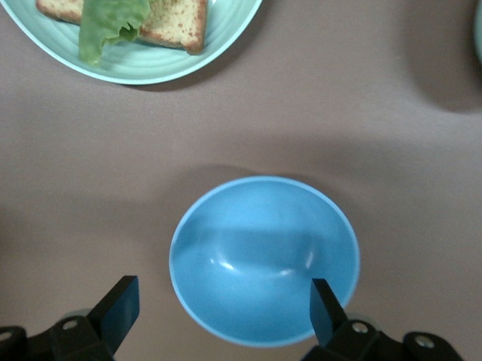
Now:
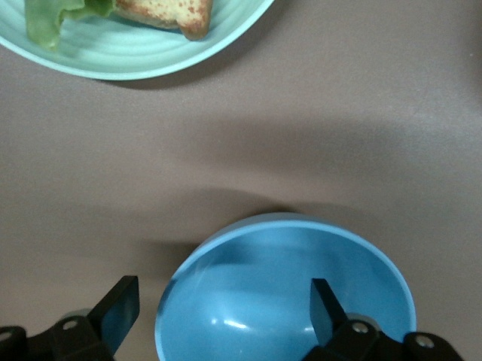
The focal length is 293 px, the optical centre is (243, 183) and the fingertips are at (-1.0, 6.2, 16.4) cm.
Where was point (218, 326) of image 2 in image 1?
[215, 267]
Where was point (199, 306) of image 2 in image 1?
[199, 253]
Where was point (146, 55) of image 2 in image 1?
[159, 66]
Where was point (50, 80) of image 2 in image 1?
[91, 87]
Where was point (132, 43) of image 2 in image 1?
[149, 59]
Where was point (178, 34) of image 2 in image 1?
[181, 51]
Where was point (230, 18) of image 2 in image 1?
[218, 38]
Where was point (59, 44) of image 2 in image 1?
[100, 61]
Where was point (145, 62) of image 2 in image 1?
[158, 71]
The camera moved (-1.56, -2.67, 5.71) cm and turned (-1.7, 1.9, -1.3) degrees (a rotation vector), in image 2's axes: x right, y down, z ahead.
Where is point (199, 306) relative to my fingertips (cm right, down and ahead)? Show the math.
Match in image 1: (199, 253)
Lens distortion: small
With the camera's turn undone = (199, 253) rotated by (1.7, -1.9, 1.3) degrees = (188, 243)
Shift in y = 243 - 306 = -63 px
Pixels from centre = 243 - 183 = 60 px
Depth = (focal length × move down - pixels from centre × move ahead) / shift = (293 × (-2.67) - 60 × 5.71) / (-63) = (-782.31 - 342.6) / (-63) = -1124.91 / (-63) = 17.9 cm
Right of the camera = (x - centre x) × depth / focal length = (199 - 243) × 17.9 / 293 = -2.7 cm
Down from the camera = (y - centre y) × depth / focal length = (306 - 183) × 17.9 / 293 = 7.5 cm
From the fingertips = (right, down, depth) - fingertips = (-2.7, 7.5, 17.9) - (-1.0, 6.2, 16.4) = (-1.7, 1.3, 1.5) cm
Is that point where the fingertips would close? maybe
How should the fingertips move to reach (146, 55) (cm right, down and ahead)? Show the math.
Match in image 1: (159, 66)
Lens distortion: small
With the camera's turn undone = (159, 66) rotated by (1.7, -1.9, 1.3) degrees = (150, 53)
Shift in x = 150 - 146 = 4 px, too small to triangulate
Depth by eye ≈ 15.7 cm
Right of the camera = (x - centre x) × depth / focal length = (146 - 243) × 15.7 / 293 = -5.2 cm
Down from the camera = (y - centre y) × depth / focal length = (55 - 183) × 15.7 / 293 = -6.9 cm
From the fingertips = (right, down, depth) - fingertips = (-5.2, -6.9, 15.7) - (-1.0, 6.2, 16.4) = (-4.2, -13.1, -0.7) cm
Is that point where the fingertips would close? no
